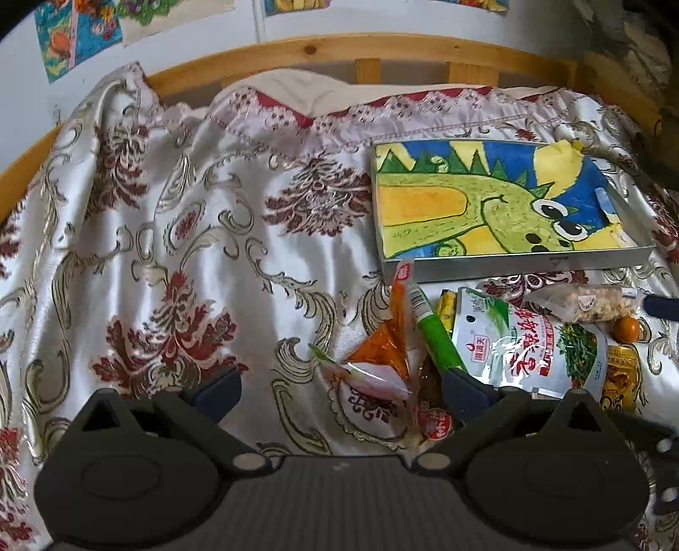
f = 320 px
**Question:** Tell me if the surface at x=271, y=234 is farther away than the surface at x=346, y=442.
A. No B. Yes
**Answer:** B.

**Question:** What depth does the camera see the surface at x=495, y=47 at?
A. 12.4 inches B. 17.4 inches C. 24.5 inches
**Answer:** B.

**Question:** depth check: the surface at x=204, y=321 vs the surface at x=439, y=452, which is farther
A. the surface at x=204, y=321 B. the surface at x=439, y=452
**Answer:** A.

**Question:** How far does the surface at x=462, y=207 lie from the point of view of this shot?
A. 14.5 inches B. 29.3 inches
**Answer:** A.

**Question:** Tell me how far into the scene the surface at x=503, y=398 sits, measured from the camera.
A. 6.9 inches B. 26.0 inches C. 3.5 inches D. 13.3 inches
**Answer:** C.

